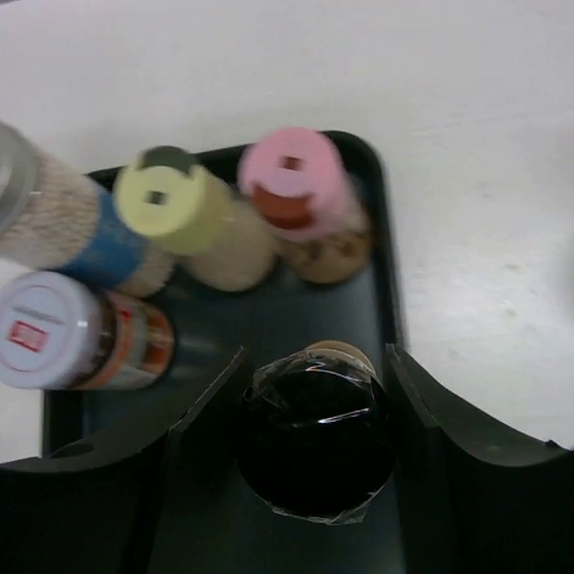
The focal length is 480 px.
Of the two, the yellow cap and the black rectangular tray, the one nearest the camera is the yellow cap.
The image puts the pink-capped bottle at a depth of 22.2 centimetres.
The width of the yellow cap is 5.6 centimetres.
